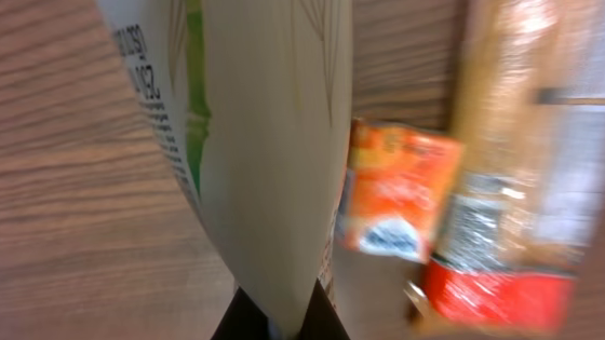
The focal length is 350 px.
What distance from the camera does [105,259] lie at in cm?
22.9

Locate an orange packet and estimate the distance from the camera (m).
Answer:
(399, 188), 0.196 m

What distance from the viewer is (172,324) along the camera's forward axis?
25.3 cm

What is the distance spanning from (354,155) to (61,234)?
0.194m

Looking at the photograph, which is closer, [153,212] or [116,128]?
[116,128]

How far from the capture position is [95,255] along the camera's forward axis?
227 millimetres

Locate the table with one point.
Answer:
(42, 209)

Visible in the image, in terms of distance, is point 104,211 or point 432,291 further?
point 432,291

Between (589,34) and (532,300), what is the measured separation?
0.168m

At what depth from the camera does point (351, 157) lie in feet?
0.631

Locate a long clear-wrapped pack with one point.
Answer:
(529,134)

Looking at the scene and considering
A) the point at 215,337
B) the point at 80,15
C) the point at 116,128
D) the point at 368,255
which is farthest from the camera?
the point at 368,255

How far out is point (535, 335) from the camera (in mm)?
280

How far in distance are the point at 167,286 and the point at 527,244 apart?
239mm

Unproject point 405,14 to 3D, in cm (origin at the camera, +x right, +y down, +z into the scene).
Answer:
(5.5, -8.3, 18.8)

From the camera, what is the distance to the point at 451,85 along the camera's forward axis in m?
0.203

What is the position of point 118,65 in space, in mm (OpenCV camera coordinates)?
(-101, -57, 186)

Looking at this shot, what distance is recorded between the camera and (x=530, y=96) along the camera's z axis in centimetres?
19.8

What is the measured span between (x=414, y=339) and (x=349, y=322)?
55 mm

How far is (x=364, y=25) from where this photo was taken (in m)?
0.188
